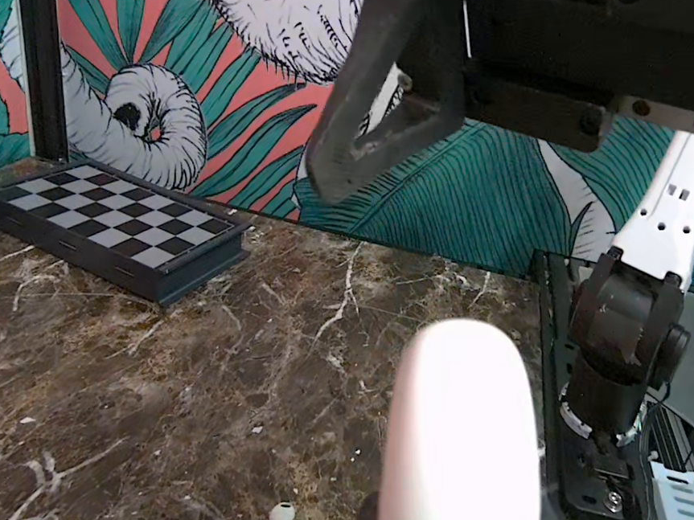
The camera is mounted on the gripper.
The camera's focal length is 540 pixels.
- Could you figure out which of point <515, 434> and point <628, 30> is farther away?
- Point <628, 30>.
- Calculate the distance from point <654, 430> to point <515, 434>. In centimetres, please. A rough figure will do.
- 49 centimetres.
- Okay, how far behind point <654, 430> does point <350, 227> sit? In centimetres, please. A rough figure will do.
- 34 centimetres.
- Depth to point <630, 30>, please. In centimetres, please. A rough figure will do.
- 14 centimetres.
